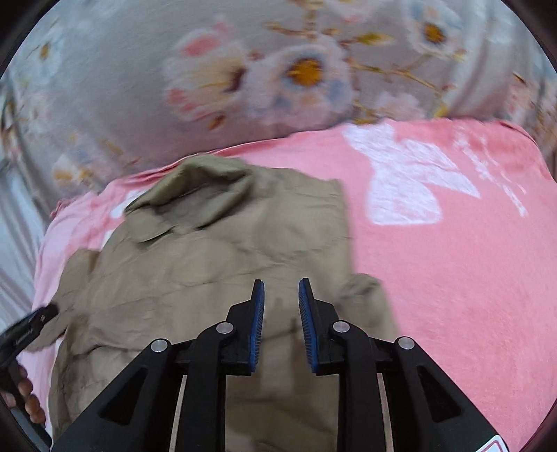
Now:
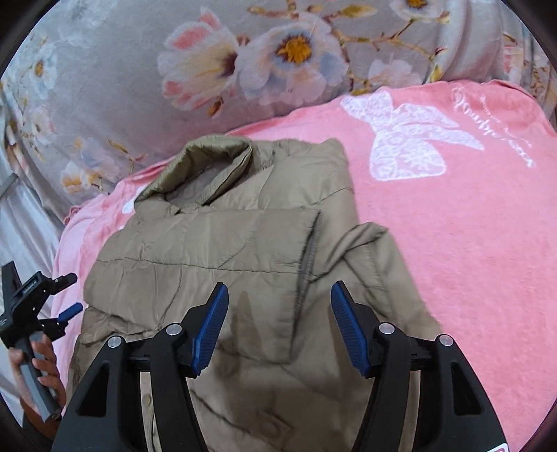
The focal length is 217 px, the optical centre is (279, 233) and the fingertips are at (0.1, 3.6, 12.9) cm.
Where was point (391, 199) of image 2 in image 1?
[385, 245]
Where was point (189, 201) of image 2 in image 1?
[183, 219]
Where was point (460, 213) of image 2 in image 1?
[449, 264]
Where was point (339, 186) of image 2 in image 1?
[340, 235]
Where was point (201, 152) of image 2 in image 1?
[200, 170]
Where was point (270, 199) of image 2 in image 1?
[268, 235]
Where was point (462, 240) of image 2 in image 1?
[448, 291]
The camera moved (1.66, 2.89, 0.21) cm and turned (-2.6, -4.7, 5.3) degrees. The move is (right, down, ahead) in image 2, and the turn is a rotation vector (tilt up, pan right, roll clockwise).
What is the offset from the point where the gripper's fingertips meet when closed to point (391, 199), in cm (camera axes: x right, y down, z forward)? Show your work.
Same point in image 1: (385, 245)
Lens distortion: too large to triangulate
Depth ≈ 21.2 cm
Right of the camera ≈ 12.2 cm
Down from the camera ≈ -3.8 cm
From the fingertips = (right, down, depth) - fingertips = (12.2, -3.8, 21.2) - (0.1, 3.6, 12.9) = (12.1, -7.4, 8.3) cm
Would the fingertips close on that exact spot? no
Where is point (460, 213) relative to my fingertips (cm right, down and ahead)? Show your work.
Same point in image 1: (449, 264)
Lens distortion: too large to triangulate
Depth ≈ 16.5 cm
Right of the camera ≈ 18.7 cm
Down from the camera ≈ -2.0 cm
From the fingertips = (right, down, depth) - fingertips = (18.7, -2.0, 16.5) - (0.1, 3.6, 12.9) = (18.6, -5.6, 3.6) cm
Would the fingertips close on that exact spot? no
